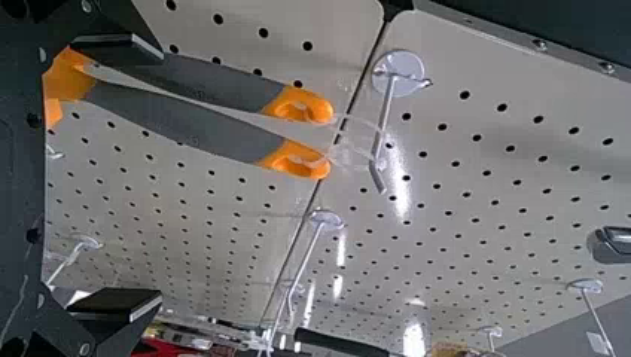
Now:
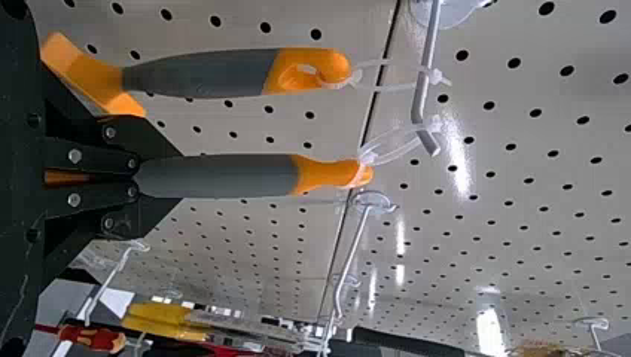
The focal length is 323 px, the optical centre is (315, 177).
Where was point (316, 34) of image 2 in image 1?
[298, 84]
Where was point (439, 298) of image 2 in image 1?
[373, 306]
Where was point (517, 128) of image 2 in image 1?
[441, 173]
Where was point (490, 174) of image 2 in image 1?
[420, 206]
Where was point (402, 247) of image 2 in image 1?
[345, 260]
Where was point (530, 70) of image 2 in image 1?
[453, 134]
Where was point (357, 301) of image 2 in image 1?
[301, 306]
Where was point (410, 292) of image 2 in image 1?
[348, 300]
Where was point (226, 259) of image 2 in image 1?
[181, 260]
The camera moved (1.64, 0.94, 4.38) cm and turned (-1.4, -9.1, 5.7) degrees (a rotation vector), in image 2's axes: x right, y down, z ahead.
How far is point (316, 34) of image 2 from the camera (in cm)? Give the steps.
Same point in image 1: (298, 84)
Lens distortion: small
Without the rotation = (298, 84) rotated by (1.4, 9.1, -5.7) degrees = (340, 75)
Shift in y = 75 - 34 = 41 px
Pixels from centre = 75 - 177 = -102 px
Depth = (focal length * move down - pixels from centre * move ahead) / shift = (323 * 0.94 - (-102) * 4.38) / 41 = (303.62 - (-446.76)) / 41 = 750.38 / 41 = 18.3 cm
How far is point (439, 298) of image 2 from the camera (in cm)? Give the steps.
Same point in image 1: (373, 306)
Lens distortion: small
Without the rotation = (373, 306) rotated by (1.4, 9.1, -5.7) degrees = (440, 293)
Shift in y = 293 - 298 = -5 px, too small to triangulate
Depth by eye: about 42.3 cm
